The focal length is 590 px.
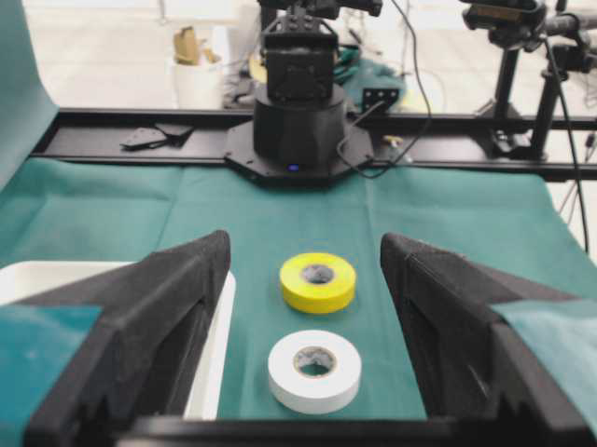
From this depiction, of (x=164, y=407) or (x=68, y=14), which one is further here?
(x=68, y=14)

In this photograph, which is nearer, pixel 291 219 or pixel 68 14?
pixel 291 219

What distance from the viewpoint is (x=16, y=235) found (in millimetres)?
669

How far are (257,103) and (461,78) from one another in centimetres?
271.4

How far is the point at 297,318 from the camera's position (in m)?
0.552

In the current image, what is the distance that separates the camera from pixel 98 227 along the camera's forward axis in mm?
683

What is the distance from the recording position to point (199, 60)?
2.872 meters

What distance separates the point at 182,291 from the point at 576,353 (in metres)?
0.074

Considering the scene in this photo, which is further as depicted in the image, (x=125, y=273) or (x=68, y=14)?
(x=68, y=14)

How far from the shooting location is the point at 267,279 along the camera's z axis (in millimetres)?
604

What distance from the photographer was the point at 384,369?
0.500 metres

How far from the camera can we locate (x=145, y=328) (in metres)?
0.102

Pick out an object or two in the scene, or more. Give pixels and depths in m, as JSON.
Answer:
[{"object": "white tape", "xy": [315, 370], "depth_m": 0.494}]

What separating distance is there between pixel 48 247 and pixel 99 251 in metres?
0.059

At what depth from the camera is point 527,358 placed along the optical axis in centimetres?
8.7

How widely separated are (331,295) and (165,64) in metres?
3.122

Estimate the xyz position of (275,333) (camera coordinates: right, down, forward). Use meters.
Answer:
(-0.011, 0.103, 0.535)

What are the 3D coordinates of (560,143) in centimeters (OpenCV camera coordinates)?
(41.1, -11.4, 89.4)
